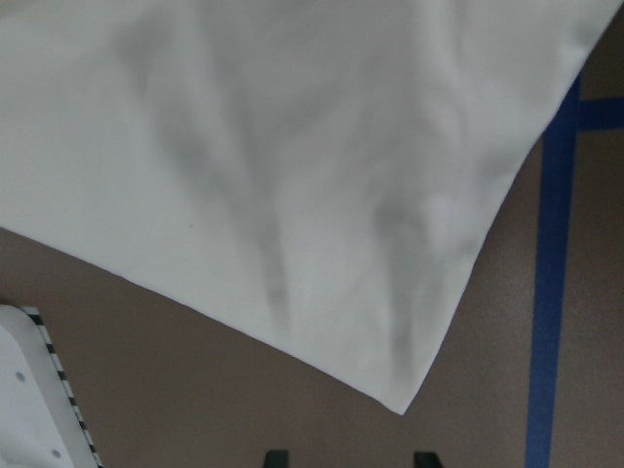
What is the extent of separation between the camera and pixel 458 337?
0.190m

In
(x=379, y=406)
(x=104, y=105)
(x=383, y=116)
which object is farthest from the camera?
(x=379, y=406)

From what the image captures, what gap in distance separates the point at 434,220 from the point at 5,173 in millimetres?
210

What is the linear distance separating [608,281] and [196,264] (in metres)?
0.171

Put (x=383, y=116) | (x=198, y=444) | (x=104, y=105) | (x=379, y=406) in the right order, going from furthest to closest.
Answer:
1. (x=198, y=444)
2. (x=379, y=406)
3. (x=104, y=105)
4. (x=383, y=116)

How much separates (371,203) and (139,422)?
209mm

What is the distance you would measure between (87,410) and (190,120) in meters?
0.215

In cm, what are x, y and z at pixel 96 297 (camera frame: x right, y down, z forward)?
(-11.9, 3.6, 24.6)

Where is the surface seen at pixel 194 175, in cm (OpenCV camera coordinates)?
(-5.2, -2.5, 19.7)

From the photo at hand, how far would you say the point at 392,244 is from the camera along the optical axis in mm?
183

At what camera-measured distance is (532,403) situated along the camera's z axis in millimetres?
191

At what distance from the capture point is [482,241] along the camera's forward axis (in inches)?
6.76

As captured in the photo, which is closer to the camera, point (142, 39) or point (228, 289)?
point (142, 39)

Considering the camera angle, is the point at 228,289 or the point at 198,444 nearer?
the point at 228,289

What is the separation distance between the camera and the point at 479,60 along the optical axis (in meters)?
0.151

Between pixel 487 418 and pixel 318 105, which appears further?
pixel 487 418

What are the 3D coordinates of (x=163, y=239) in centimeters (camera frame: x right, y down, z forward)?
(-7.1, 0.3, 21.4)

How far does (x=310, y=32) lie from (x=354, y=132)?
0.039 m

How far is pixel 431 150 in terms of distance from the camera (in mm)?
164

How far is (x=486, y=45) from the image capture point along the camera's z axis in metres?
0.149

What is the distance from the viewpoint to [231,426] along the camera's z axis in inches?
10.02

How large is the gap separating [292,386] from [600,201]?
0.159 meters

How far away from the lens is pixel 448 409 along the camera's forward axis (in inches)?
8.07
